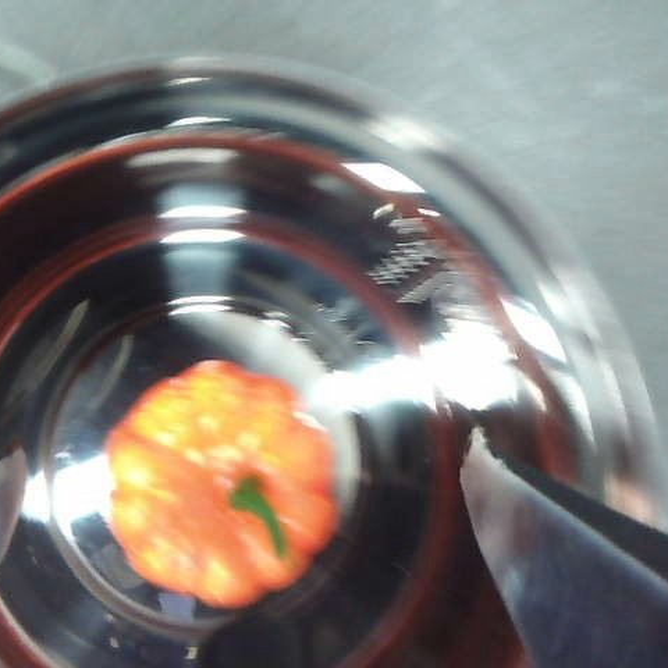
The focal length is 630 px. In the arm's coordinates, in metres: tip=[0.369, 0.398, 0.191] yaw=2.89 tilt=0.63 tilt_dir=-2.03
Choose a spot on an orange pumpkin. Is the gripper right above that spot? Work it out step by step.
Orange pumpkin: at (224, 480)
Going straight down, the gripper lands at: (213, 462)
Gap right in the picture ≈ 0.003 m
Gap up in the picture ≈ -0.005 m
Picture right, in the arm's axes = (cos(yaw), sin(yaw)) = (cos(2.89), sin(2.89)) = (-0.969, 0.249)
Picture up, in the arm's axes = (-sin(yaw), cos(yaw)) = (-0.249, -0.969)
Move = gap right × picture right + gap up × picture up = 0.003 × (-0.969, 0.249) + (-0.005) × (-0.249, -0.969) = (-0.002, 0.006) m
Target = tip + move = (0.369, 0.398) + (-0.002, 0.006) = (0.367, 0.404) m
Distance to move = √((-0.002)² + 0.006²) = 0.006 m
Lined up (within 0.02 m)? 0.006 < 0.02, so yes
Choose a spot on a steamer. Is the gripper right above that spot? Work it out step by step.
Steamer: at (209, 98)
Going straight down, the gripper lands at: (213, 462)
Gap right in the picture ≈ -0.007 m
Gap up in the picture ≈ 0.116 m
Picture right, in the arm's axes = (cos(yaw), sin(yaw)) = (cos(2.89), sin(2.89)) = (-0.969, 0.249)
Picture up, in the arm's axes = (-sin(yaw), cos(yaw)) = (-0.249, -0.969)
Move = gap right × picture right + gap up × picture up = -0.007 × (-0.969, 0.249) + 0.116 × (-0.249, -0.969) = (-0.022, -0.114) m
Target = tip + move = (0.369, 0.398) + (-0.022, -0.114) = (0.347, 0.284) m
Distance to move = √((-0.022)² + (-0.114)²) = 0.116 m
Lined up (within 0.02 m)? 0.116 ≥ 0.02, so no
